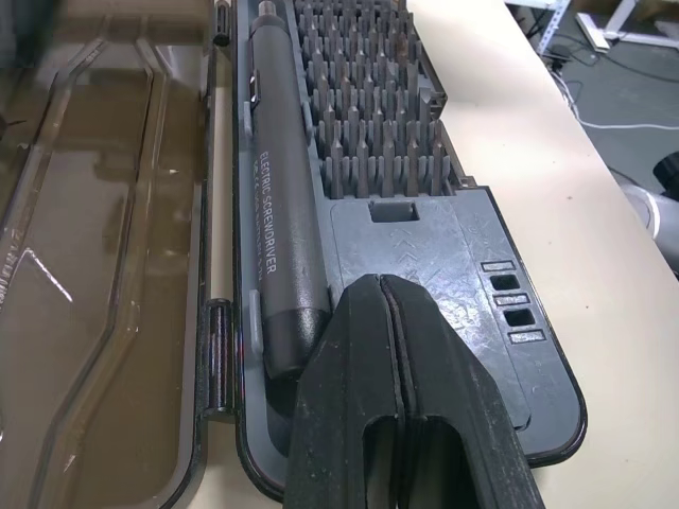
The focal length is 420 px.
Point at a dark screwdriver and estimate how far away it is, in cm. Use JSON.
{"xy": [285, 255], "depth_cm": 9.9}
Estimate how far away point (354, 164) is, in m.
0.128
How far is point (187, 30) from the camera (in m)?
0.180
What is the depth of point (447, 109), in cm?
16.9
